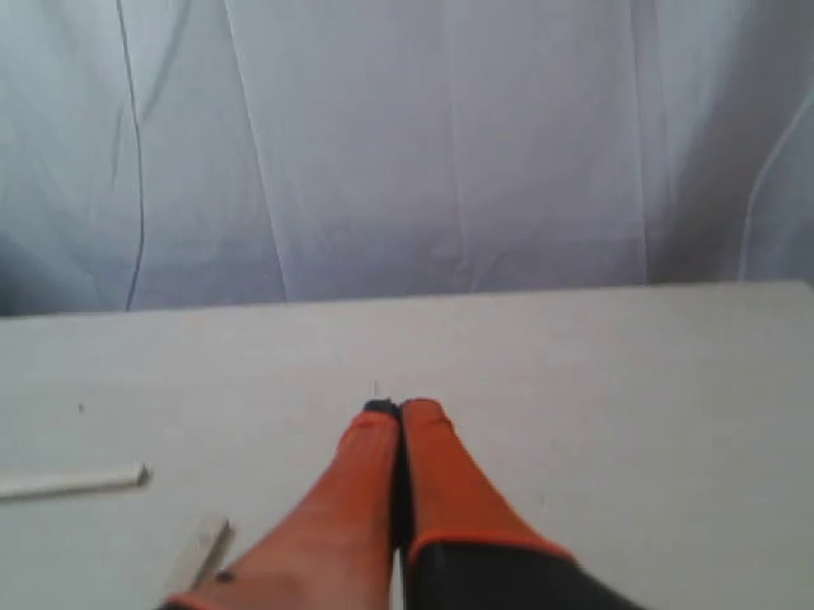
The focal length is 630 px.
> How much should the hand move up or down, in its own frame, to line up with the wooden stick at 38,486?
9.0in down
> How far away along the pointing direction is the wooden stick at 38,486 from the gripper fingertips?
~10.9in
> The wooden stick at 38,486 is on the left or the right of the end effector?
Left
